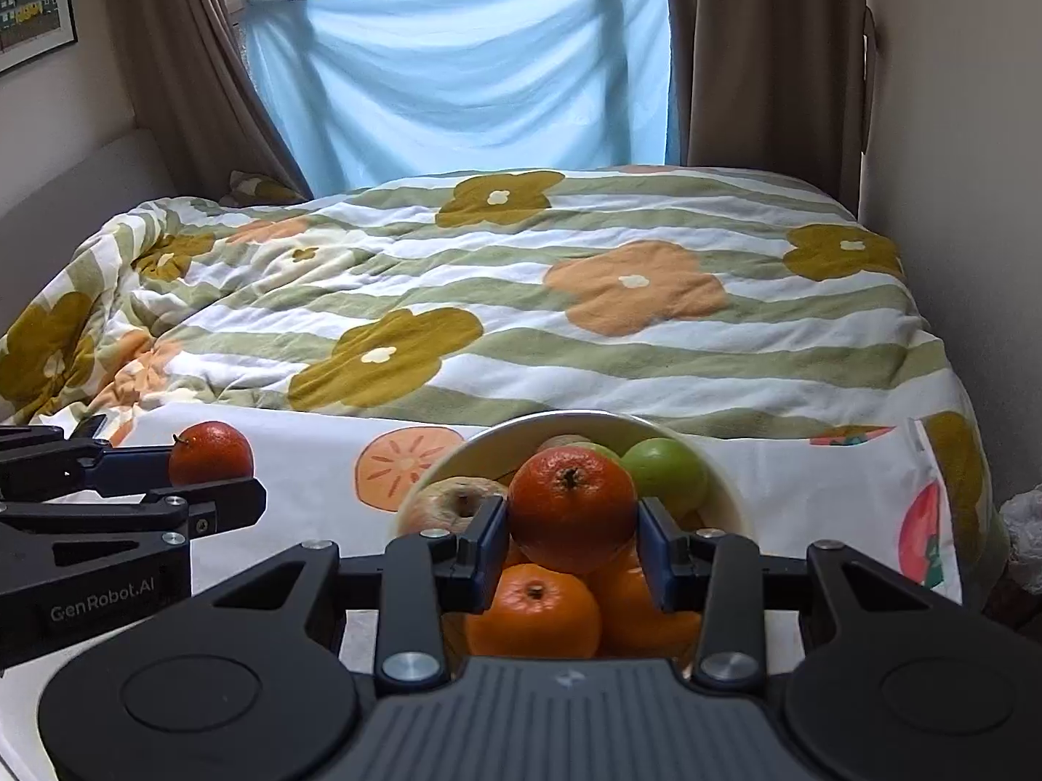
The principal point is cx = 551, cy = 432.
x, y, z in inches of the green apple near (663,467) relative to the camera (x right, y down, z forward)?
(2.1, 1.8, 11.4)
